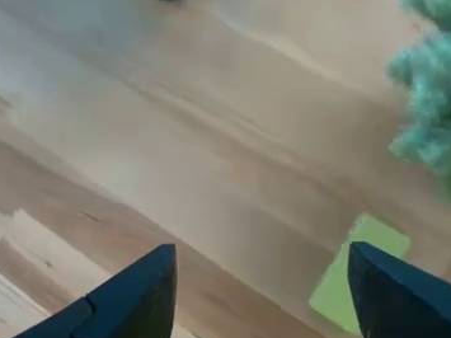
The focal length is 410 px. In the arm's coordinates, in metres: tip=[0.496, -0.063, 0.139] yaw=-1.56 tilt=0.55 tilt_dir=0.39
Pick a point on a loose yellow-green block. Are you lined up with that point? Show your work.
Loose yellow-green block: pixel (334, 292)
Spot straight below the gripper: (299, 252)
Error right in the image ~ 0.020 m
Error up in the image ~ -0.021 m
Image right, in the arm's axes = (cos(yaw), sin(yaw)) = (cos(-1.56), sin(-1.56)) = (0.011, -1.000)
Image up, in the arm's axes = (-sin(yaw), cos(yaw)) = (1.000, 0.011)
Move = error right * image right + error up * image up = 0.020 * (0.011, -1.000) + (-0.021) * (1.000, 0.011) = (-0.021, -0.020) m
Target = tip + move = (0.496, -0.063) + (-0.021, -0.020) = (0.475, -0.083) m
Length of the move = sqrt((-0.021)**2 + (-0.020)**2) = 0.029 m
Lined up (within 0.02 m)? 0.029 >= 0.02, so no
